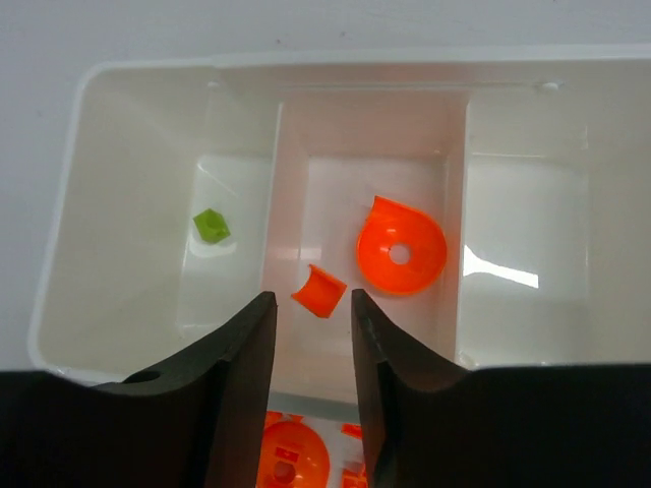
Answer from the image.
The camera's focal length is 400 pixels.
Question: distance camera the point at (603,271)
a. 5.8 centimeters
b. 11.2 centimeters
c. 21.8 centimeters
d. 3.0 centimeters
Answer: c

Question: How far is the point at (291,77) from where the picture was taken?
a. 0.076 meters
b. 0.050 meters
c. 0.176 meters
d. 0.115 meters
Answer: c

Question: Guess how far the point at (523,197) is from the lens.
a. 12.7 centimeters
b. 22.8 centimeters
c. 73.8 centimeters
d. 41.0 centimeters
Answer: b

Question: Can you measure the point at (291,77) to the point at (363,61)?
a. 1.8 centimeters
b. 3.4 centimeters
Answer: b

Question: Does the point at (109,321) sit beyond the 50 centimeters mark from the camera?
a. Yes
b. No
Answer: b

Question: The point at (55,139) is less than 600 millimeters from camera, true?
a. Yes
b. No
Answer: a

